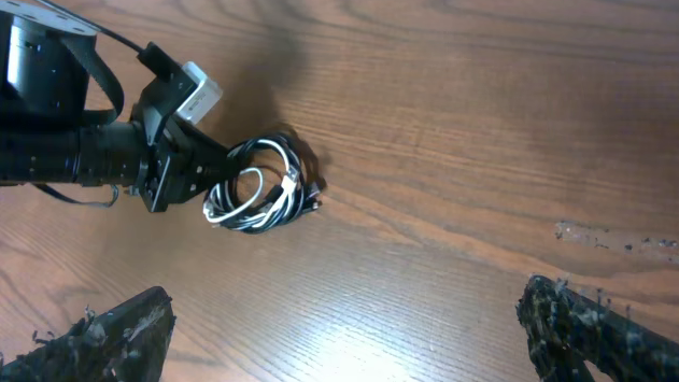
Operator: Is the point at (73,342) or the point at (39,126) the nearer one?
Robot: point at (73,342)
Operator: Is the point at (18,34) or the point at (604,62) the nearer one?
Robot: point at (18,34)
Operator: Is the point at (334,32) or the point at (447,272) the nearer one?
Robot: point at (447,272)
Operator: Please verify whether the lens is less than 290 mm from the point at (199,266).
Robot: No.
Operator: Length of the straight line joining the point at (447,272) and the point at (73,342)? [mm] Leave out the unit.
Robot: 284
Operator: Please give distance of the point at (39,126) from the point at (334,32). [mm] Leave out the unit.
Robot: 291
